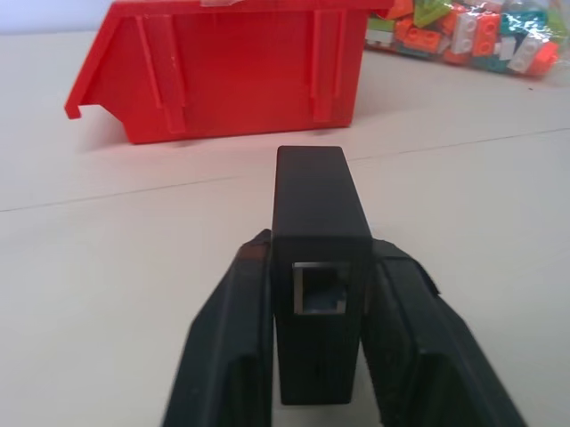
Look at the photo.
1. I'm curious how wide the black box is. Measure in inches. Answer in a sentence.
The true width of the black box is 0.8 inches.
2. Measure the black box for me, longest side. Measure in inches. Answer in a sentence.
Measured along its longest side, the black box is about 2.8 inches.
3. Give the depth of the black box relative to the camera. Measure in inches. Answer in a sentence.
Looking through the camera, the black box is about 2.8 inches away.
